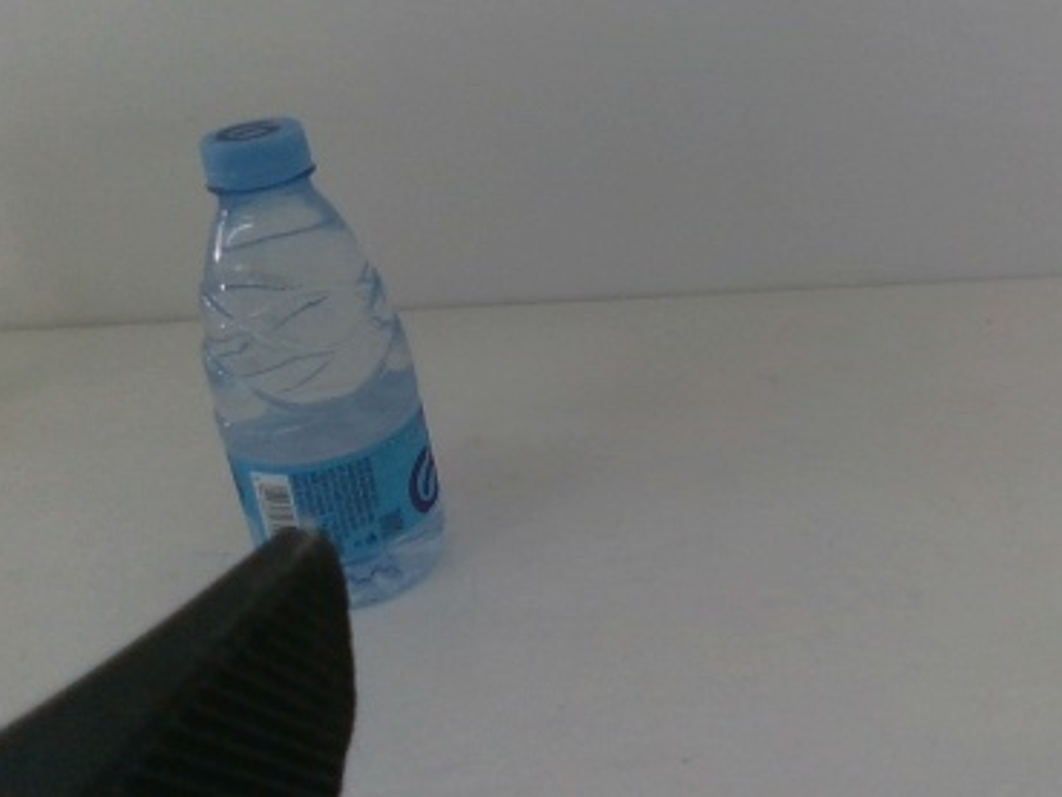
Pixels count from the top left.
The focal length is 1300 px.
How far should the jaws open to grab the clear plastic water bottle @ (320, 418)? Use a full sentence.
The real width of the clear plastic water bottle @ (320, 418) is roughly 0.062 m.

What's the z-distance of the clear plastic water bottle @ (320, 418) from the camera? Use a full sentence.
In camera coordinates, the clear plastic water bottle @ (320, 418) has a depth of 0.413 m.

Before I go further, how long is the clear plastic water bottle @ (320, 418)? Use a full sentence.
Physically, the clear plastic water bottle @ (320, 418) is about 0.164 m in length.

